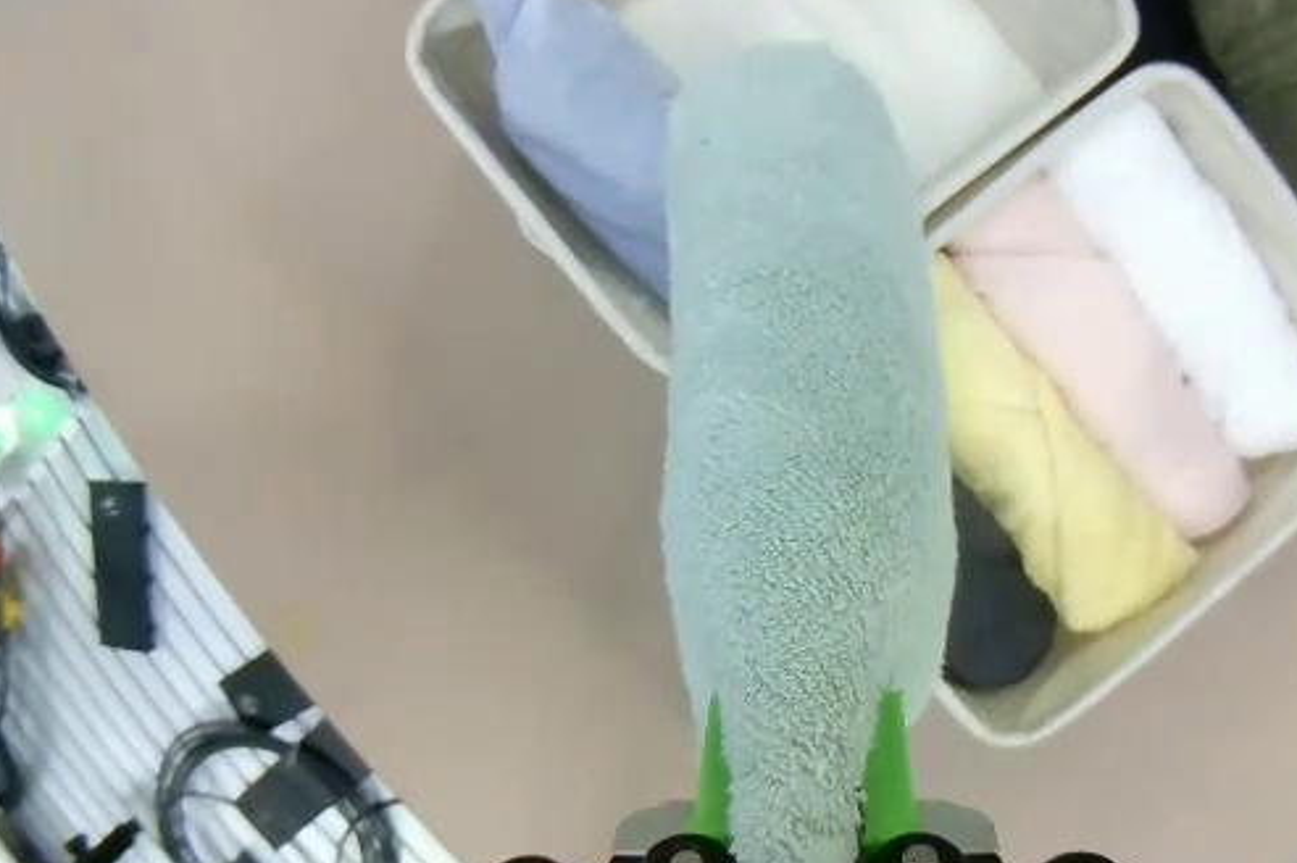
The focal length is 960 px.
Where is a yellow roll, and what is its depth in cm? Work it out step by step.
Position in the image: (1103, 551)
Opposite edges: (975, 487), (1066, 412)
Size in pixels = √((1066 − 975)² + (487 − 412)²) = 118 px
Actual size ≈ 6.1 cm
Distance = focal length × actual size / size in pixels = 960 × 6.1 / 118 = 49.6 cm
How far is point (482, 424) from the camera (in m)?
0.539
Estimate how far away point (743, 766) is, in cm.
12.4
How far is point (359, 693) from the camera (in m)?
0.565
